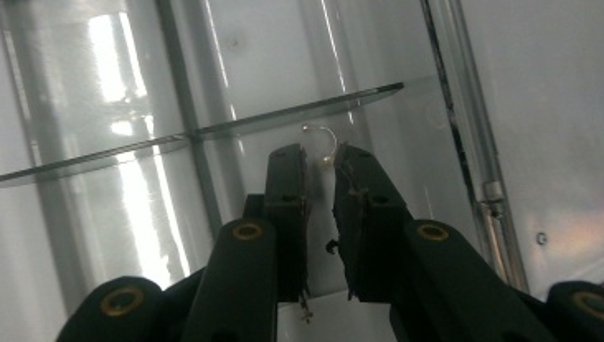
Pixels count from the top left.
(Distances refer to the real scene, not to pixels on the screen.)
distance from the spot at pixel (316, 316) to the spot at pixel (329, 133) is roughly 6 centimeters
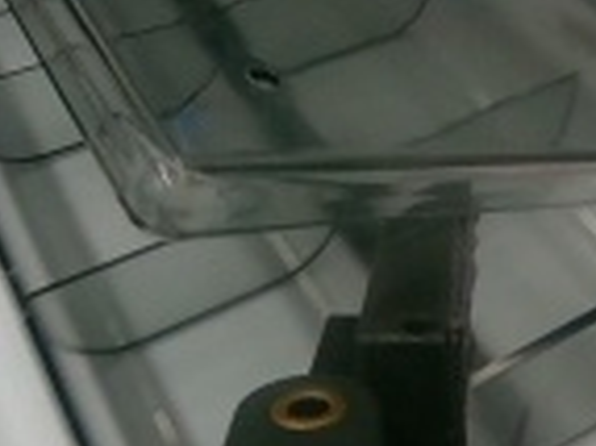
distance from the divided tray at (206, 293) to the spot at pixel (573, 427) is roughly 8 centimeters
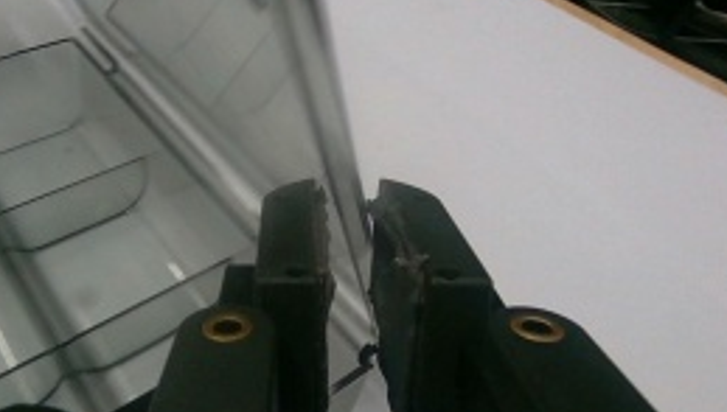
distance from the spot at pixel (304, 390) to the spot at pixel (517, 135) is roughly 26 centimeters
